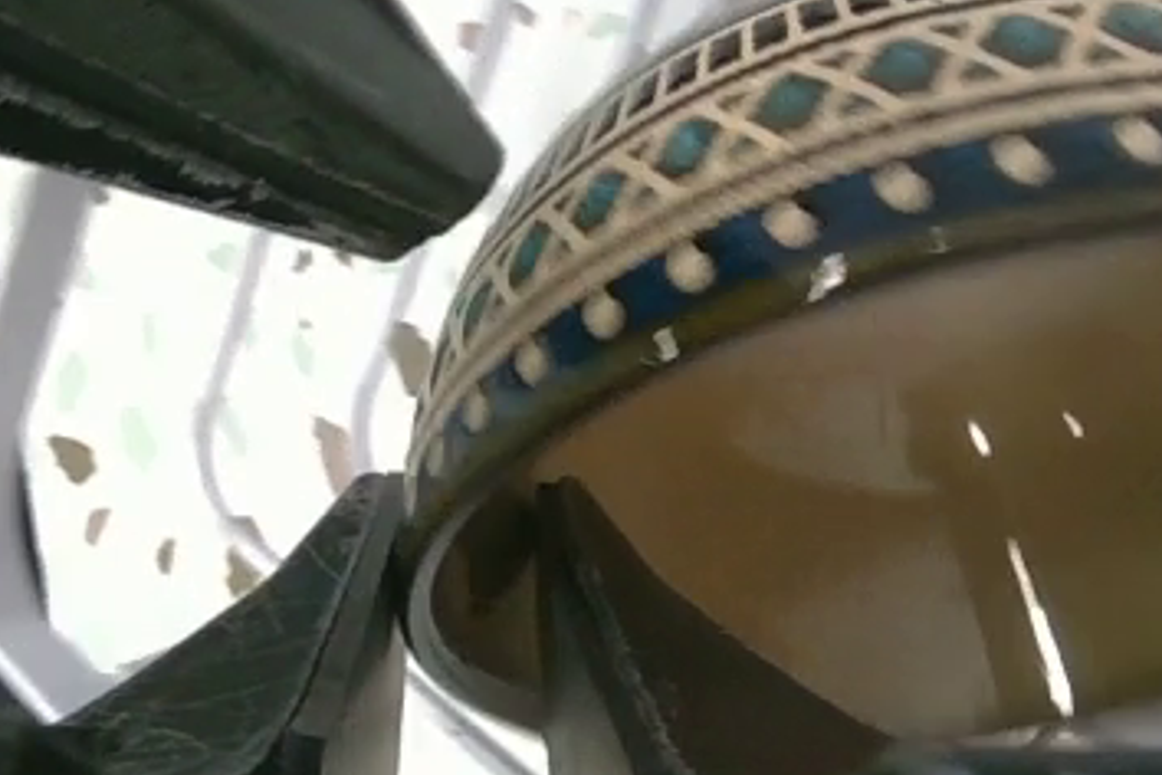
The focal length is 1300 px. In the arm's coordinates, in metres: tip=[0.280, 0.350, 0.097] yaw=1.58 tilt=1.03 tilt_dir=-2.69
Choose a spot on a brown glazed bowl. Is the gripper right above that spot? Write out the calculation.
Brown glazed bowl: at (1006, 313)
Going straight down, the gripper lands at: (782, 459)
Gap right in the picture ≈ 0.049 m
Gap up in the picture ≈ 0.023 m
Picture right, in the arm's axes = (cos(yaw), sin(yaw)) = (cos(1.58), sin(1.58)) = (-0.009, 1.000)
Picture up, in the arm's axes = (-sin(yaw), cos(yaw)) = (-1.000, -0.009)
Move = gap right * picture right + gap up * picture up = 0.049 * (-0.009, 1.000) + 0.023 * (-1.000, -0.009) = (-0.023, 0.049) m
Target = tip + move = (0.280, 0.350) + (-0.023, 0.049) = (0.257, 0.399) m
Length of the move = sqrt((-0.023)^2 + 0.049^2) = 0.054 m
Lined up (within 0.02 m)? 0.054 >= 0.02, so no
